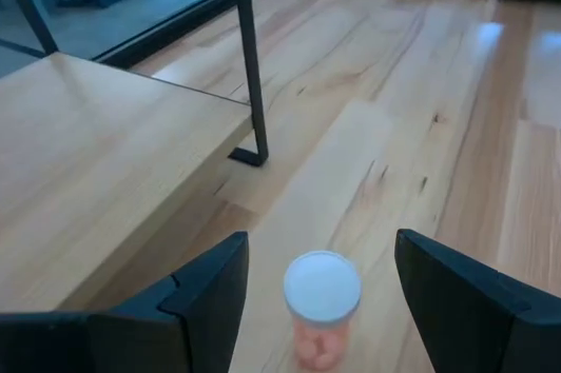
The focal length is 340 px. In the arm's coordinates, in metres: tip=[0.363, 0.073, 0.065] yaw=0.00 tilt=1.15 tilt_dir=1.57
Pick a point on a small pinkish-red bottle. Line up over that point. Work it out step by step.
Small pinkish-red bottle: pixel (321, 322)
Going straight down, the gripper lands at: (319, 269)
Offset right in the image ≈ -0.001 m
Offset up in the image ≈ -0.018 m
Image right, in the arm's axes = (cos(yaw), sin(yaw)) = (cos(0.00), sin(0.00)) = (1.000, 0.000)
Image up, in the arm's axes = (-sin(yaw), cos(yaw)) = (0.000, 1.000)
Move = offset right × image right + offset up × image up = -0.001 × (1.000, 0.000) + (-0.018) × (0.000, 1.000) = (-0.001, -0.018) m
Target = tip + move = (0.363, 0.073) + (-0.001, -0.018) = (0.362, 0.055) m
Distance to move = √((-0.001)² + (-0.018)²) = 0.018 m
Lined up already (within 0.02 m)? 0.018 < 0.02, so yes
